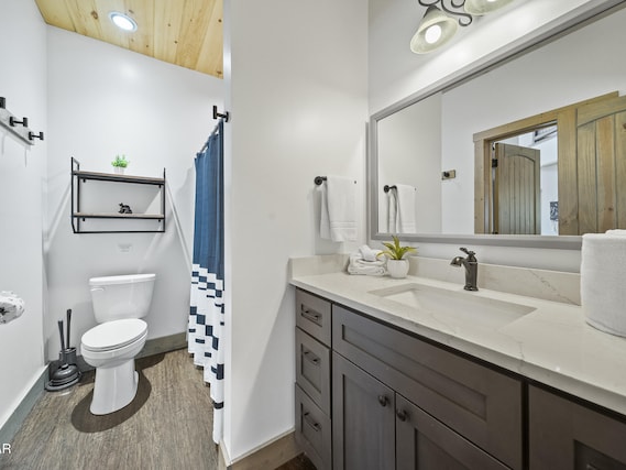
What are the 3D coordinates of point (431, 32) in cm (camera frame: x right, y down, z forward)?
(56, -95, 117)

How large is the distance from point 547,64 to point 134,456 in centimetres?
248

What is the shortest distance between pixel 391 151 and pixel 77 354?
2.76m

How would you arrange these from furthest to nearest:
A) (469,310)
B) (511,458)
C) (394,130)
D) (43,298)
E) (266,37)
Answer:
(43,298)
(394,130)
(266,37)
(469,310)
(511,458)

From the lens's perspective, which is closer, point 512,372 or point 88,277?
point 512,372

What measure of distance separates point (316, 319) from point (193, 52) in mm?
2466

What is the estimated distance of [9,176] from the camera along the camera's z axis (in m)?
1.38

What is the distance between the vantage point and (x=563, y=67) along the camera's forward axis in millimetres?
871

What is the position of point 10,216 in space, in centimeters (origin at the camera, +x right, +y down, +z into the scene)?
(-169, -10, 140)

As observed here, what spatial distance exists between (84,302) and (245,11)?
2335mm

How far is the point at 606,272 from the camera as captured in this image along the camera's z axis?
588 mm

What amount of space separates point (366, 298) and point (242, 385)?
0.77 metres

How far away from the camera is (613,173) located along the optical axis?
768mm

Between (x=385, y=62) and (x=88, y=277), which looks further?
(x=88, y=277)

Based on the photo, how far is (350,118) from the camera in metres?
1.55

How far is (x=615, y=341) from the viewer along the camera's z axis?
1.80 feet

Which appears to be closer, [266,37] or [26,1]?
[266,37]

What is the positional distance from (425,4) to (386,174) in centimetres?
78

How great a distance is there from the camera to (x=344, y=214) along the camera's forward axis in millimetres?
1387

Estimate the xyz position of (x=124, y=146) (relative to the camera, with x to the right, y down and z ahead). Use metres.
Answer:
(-1.60, -0.75, 2.13)

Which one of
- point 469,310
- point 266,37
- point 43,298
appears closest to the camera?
point 469,310

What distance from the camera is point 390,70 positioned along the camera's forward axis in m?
1.48

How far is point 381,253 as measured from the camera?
1367 mm
